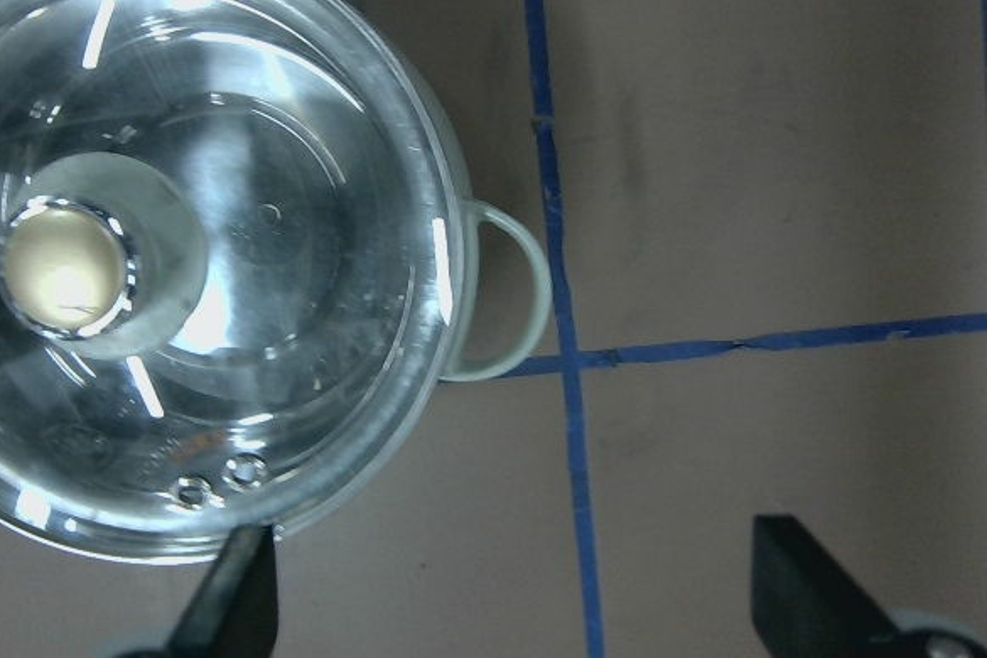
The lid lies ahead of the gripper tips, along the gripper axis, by 10cm.
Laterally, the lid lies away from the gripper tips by 10cm left.
